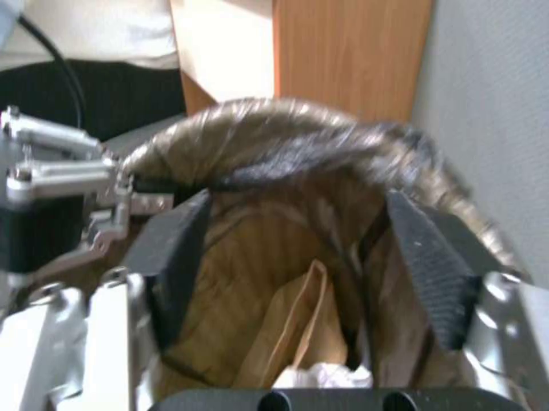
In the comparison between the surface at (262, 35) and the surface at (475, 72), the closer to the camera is the surface at (262, 35).
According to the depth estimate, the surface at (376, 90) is 41.9 centimetres from the camera.
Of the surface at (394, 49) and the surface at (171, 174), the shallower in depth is the surface at (171, 174).
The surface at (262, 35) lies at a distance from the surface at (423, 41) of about 29.5 centimetres.
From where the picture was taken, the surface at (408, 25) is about 40.5 centimetres away.
